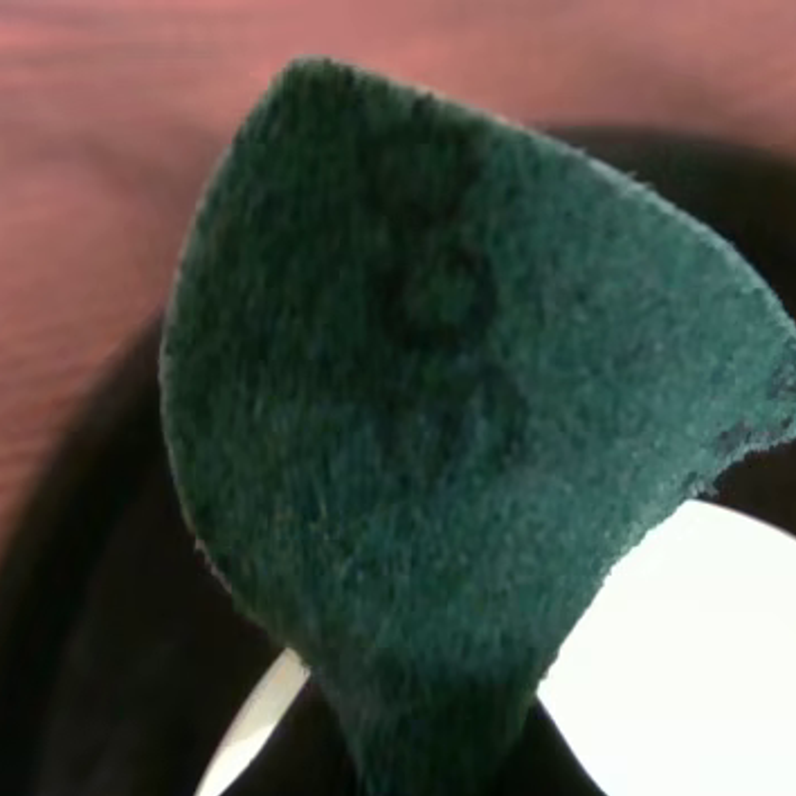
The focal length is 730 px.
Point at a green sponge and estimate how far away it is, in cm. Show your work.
Position in the image: (484, 356)
Edge pixels: (231, 591), (626, 178)
Apparent span = sqrt((626 - 231)^2 + (591 - 178)^2) = 571 px
Real span ≈ 5.3 cm
Distance = focal length * real span / apparent span = 730 * 5.3 / 571 = 6.8 cm
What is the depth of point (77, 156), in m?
0.211
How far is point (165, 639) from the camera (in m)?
0.169
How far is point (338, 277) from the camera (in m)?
0.065
